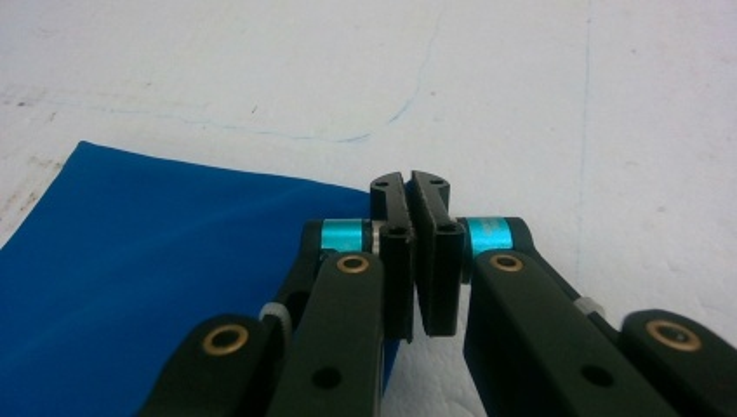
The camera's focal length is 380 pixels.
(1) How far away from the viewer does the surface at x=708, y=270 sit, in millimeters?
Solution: 114 mm or so.
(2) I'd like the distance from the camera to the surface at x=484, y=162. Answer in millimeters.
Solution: Estimated at 148 mm.
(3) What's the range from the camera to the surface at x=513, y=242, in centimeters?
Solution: About 8.5 cm.
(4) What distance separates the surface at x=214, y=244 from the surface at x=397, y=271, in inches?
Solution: Best guess: 3.4 in.
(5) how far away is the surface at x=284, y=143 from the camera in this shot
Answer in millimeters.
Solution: 170 mm.
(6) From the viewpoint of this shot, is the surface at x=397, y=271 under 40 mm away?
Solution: no
